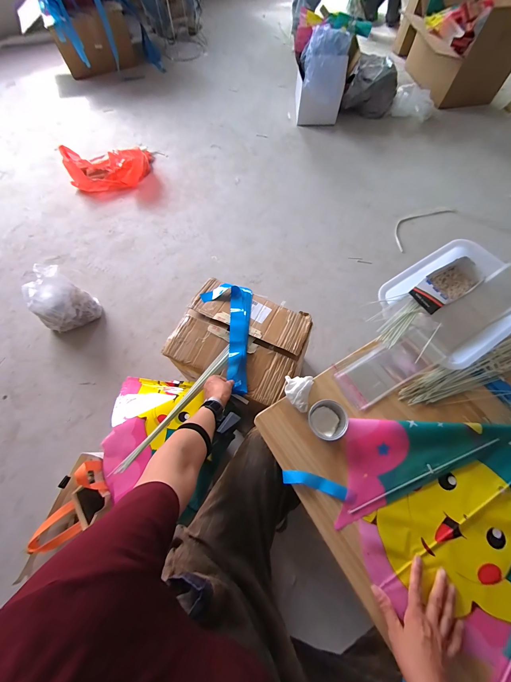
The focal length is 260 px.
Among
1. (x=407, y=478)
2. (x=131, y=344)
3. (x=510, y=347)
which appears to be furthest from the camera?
(x=131, y=344)

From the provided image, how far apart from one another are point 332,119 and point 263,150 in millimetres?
573

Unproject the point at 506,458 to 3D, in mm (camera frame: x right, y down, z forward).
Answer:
(547, 255, 573)

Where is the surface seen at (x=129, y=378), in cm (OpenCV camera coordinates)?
(-44.9, 13.5, 93.7)

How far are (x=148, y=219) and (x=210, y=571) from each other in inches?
65.66

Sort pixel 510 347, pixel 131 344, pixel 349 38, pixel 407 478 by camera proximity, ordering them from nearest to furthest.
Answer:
pixel 407 478 < pixel 510 347 < pixel 131 344 < pixel 349 38

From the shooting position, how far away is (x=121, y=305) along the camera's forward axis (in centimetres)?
136.0

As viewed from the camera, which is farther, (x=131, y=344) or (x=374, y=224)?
(x=374, y=224)

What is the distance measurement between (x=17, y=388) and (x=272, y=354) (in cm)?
119.6

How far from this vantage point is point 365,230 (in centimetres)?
155.1

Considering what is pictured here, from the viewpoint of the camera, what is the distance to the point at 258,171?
1.817 meters

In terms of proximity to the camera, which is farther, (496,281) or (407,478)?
(496,281)

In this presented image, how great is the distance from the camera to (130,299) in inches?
53.62

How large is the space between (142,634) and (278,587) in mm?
926

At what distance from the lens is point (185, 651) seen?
25.0 cm

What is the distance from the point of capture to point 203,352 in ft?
2.802

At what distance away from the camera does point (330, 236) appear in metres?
1.530

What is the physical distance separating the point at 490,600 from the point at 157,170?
2362 mm

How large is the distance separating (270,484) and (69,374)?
107.8 cm

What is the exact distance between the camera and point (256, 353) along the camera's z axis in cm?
86.3

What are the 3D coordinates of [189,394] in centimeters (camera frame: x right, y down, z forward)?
(-19.5, 16.0, 78.1)

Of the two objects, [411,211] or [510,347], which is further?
[411,211]

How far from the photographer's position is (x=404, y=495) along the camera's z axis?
1.802 feet
